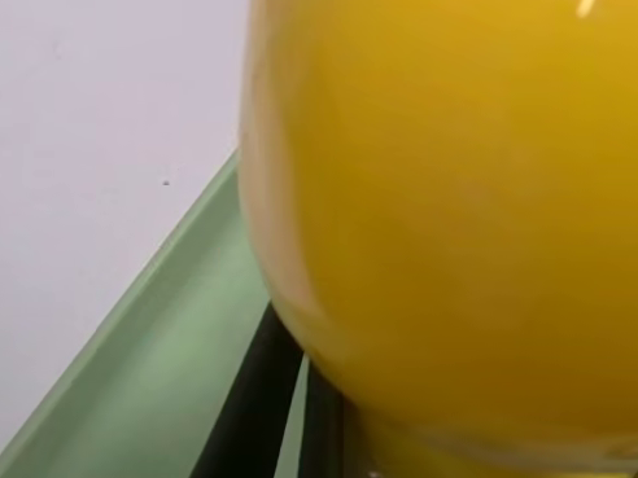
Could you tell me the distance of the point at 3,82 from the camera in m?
0.247

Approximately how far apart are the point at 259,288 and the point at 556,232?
0.461ft

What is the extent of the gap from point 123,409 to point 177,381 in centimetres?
1.3

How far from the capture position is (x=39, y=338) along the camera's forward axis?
204mm

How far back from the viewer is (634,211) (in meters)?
0.063

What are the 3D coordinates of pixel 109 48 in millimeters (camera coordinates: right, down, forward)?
(-58, -53, 249)

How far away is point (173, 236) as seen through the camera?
205mm

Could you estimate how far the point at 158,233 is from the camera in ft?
0.703

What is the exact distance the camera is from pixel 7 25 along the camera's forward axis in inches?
10.21

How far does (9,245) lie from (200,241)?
1.94 inches

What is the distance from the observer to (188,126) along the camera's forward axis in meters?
0.231

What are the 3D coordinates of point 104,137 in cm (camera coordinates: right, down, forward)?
(-5.5, -2.6, 23.2)

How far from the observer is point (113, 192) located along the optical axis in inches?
8.77

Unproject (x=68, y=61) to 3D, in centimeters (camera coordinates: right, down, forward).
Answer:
(-6.9, -4.9, 24.9)

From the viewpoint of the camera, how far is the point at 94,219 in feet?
0.719
